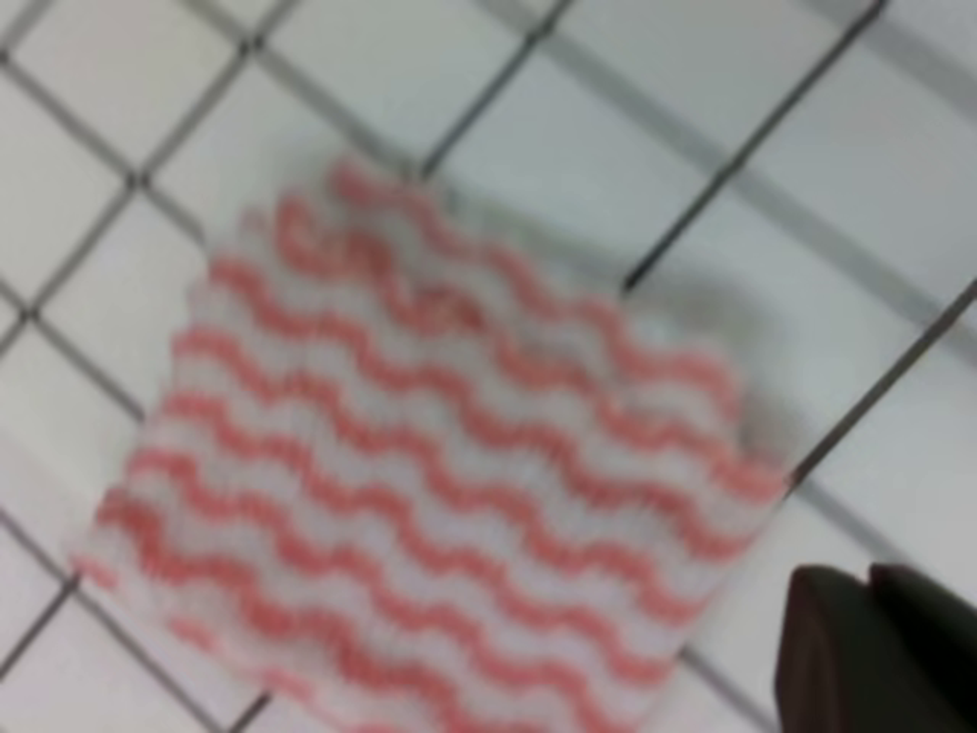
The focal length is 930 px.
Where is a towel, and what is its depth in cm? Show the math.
Location: (432, 487)
Edge pixels: (180, 333), (686, 638)
Span in the image = sqrt((686 - 180)**2 + (638 - 333)**2) = 591 px
Actual span ~ 13.8 cm
Depth = focal length * actual span / span in the image = 930 * 13.8 / 591 = 21.7 cm
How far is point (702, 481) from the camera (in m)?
0.209
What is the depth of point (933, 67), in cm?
20.6
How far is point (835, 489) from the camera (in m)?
0.203
